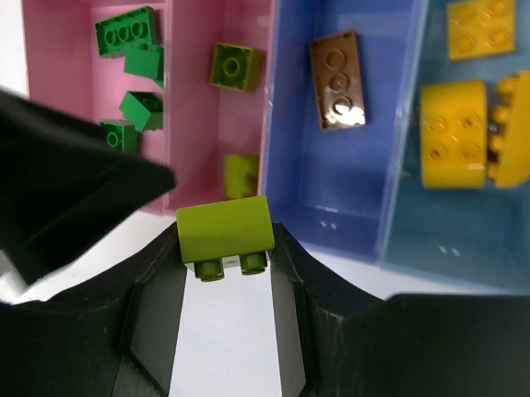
Operator: Should I tell a person facing the camera to turn to their right from the lego at (481, 21) to find the lime green brick at (217, 230)?
Robot: yes
Operator: Adding atmospheric haze in post, where far objects fade toward gray, which of the lego at (481, 21) or the lime green brick at (217, 230) would fade more toward gray?
Robot: the lego
Operator: A robot must accept the correct claim about distance to the camera. Which does it accept: the lego at (481, 21) is nearer or the lime green brick at (217, 230) is nearer?
Robot: the lime green brick is nearer
Operator: To drag a cursor across this photo from the lime green brick at (217, 230) to the lego at (481, 21), which way would you move the mouse, right or left?
Robot: right
